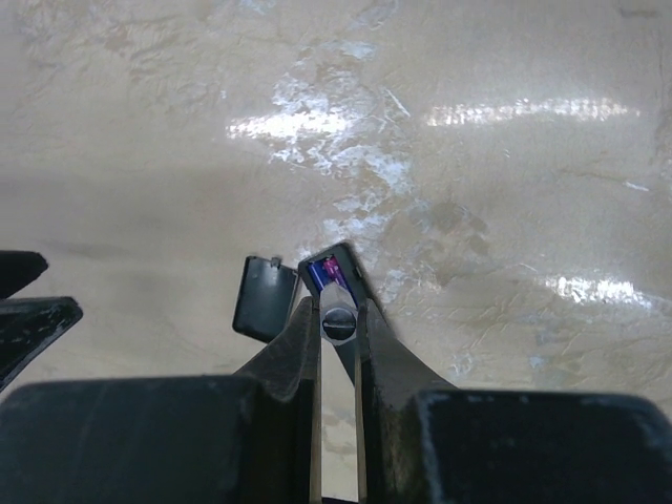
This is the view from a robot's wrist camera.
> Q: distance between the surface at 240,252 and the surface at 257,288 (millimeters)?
Best guess: 28 mm.
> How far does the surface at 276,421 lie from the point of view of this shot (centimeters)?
Maybe 4.9 cm.
